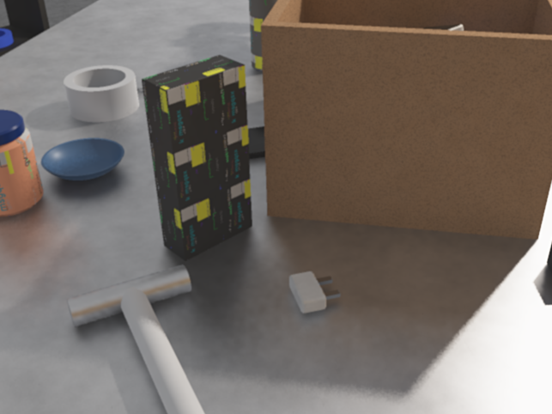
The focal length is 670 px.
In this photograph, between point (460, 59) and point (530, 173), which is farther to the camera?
point (530, 173)

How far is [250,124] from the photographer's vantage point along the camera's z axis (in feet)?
3.186

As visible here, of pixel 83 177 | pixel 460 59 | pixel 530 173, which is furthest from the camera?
pixel 83 177

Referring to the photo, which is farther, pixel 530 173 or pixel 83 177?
pixel 83 177

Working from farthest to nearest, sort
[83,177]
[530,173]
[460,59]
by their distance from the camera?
[83,177]
[530,173]
[460,59]

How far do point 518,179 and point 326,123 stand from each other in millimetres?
206

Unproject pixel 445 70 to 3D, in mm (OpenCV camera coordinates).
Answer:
(162, -131, 639)

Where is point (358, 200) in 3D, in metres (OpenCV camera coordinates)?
(0.090, -0.007, 0.735)

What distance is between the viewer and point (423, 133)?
67.8 cm

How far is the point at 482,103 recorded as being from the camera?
64.9 cm

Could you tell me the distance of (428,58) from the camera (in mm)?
636

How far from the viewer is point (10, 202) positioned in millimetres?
766

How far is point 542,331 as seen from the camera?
0.599 metres

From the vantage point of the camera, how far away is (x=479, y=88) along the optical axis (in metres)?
0.642

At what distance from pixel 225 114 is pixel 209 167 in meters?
0.055

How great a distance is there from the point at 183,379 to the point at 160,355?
0.032 m

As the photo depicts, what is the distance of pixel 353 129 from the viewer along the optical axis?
69.1 centimetres

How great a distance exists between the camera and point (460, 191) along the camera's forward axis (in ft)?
2.315

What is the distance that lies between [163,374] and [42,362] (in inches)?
4.78

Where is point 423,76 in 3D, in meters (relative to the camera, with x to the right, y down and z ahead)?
(0.143, -0.126, 0.647)

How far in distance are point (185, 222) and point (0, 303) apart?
7.47 inches

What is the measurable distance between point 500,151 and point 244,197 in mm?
269

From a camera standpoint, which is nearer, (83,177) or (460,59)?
(460,59)
